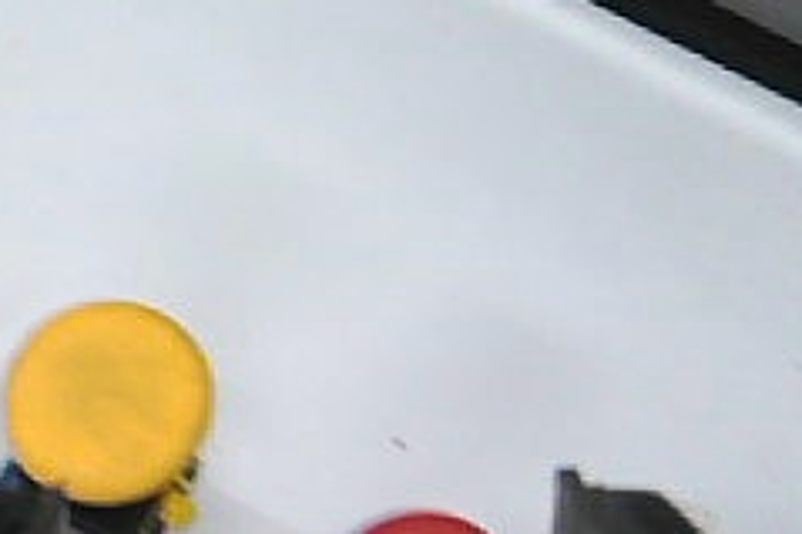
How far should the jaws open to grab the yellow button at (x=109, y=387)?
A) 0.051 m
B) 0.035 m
B)
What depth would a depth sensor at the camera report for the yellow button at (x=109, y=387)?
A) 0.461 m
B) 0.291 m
B)
